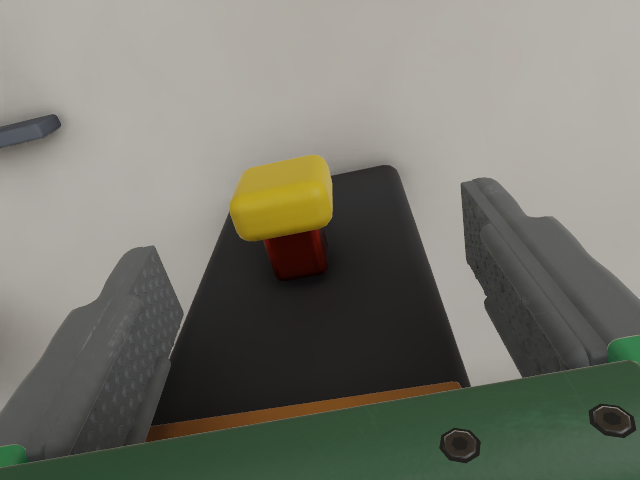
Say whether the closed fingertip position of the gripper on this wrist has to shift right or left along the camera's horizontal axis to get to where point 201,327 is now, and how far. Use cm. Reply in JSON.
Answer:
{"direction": "left", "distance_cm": 4.1}

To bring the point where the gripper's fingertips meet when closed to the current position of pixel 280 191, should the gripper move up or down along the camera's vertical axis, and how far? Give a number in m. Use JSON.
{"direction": "up", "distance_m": 0.020}

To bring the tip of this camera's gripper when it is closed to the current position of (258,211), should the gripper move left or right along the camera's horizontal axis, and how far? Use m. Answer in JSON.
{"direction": "left", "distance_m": 0.019}

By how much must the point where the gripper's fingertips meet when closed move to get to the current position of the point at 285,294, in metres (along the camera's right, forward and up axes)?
(-0.011, 0.030, -0.017)

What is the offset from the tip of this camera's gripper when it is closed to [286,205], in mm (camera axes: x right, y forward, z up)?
(-9, 10, 16)

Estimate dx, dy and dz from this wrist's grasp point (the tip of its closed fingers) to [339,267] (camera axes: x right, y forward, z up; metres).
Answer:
(0.010, 0.037, -0.007)

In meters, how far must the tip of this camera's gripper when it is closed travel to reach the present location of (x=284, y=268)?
0.034

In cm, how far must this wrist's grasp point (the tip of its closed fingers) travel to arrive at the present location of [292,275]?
3.5

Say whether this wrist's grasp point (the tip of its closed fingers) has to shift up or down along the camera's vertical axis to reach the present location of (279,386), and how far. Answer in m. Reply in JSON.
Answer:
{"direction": "down", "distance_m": 0.040}

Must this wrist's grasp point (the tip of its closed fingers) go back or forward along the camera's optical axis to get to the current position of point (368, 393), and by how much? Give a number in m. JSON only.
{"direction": "back", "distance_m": 0.021}

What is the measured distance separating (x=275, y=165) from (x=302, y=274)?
0.142 feet

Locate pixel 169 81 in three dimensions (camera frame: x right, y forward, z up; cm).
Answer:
(-8.1, 25.9, 8.5)

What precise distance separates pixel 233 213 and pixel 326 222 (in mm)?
33

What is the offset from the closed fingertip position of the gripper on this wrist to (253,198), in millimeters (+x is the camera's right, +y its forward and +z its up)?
(-21, 12, 18)

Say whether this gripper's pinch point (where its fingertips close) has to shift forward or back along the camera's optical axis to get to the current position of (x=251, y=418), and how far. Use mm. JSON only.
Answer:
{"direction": "back", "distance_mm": 24}

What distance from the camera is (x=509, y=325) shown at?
0.119 metres

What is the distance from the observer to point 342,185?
0.261m

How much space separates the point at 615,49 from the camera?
0.812ft

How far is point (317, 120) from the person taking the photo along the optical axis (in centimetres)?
26.8

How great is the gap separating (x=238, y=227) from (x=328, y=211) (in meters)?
0.032
